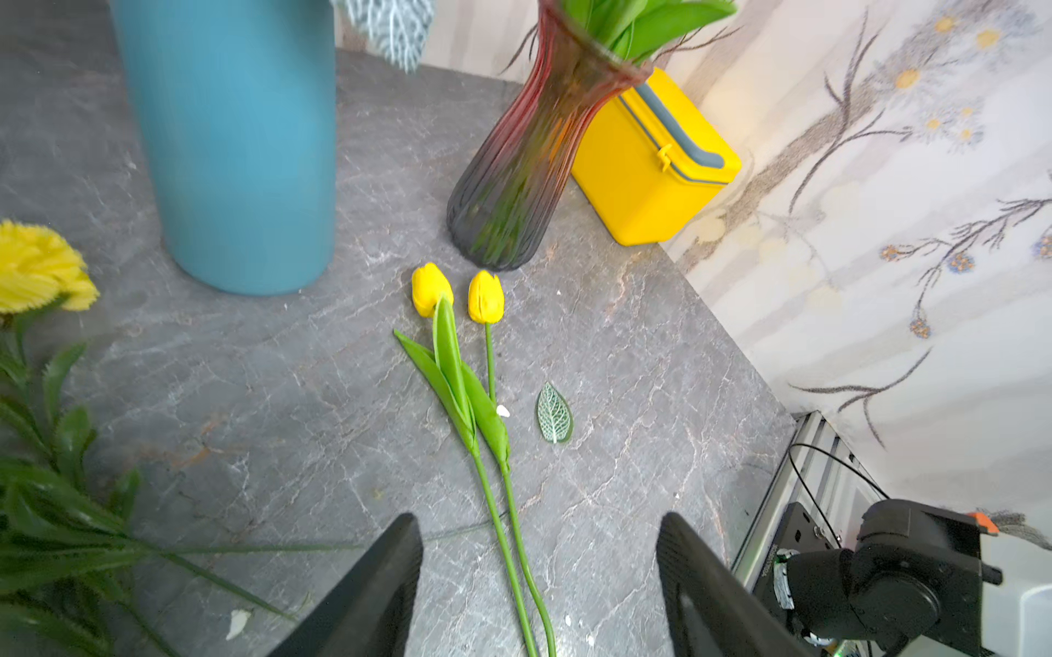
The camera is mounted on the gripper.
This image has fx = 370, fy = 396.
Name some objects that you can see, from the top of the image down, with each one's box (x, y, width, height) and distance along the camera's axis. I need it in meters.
blue vase: [110, 0, 225, 295], 0.165 m
red glass vase: [447, 0, 203, 270], 0.334 m
yellow box: [572, 70, 169, 176], 0.478 m
yellow artificial flower: [411, 263, 43, 55], 0.304 m
yellow artificial flower: [468, 270, 37, 54], 0.324 m
green leaf: [433, 297, 40, 130], 0.277 m
green leaf: [394, 330, 84, 124], 0.284 m
green leaf: [462, 363, 48, 108], 0.285 m
green leaf: [536, 382, 38, 61], 0.333 m
green leaf: [107, 469, 34, 54], 0.176 m

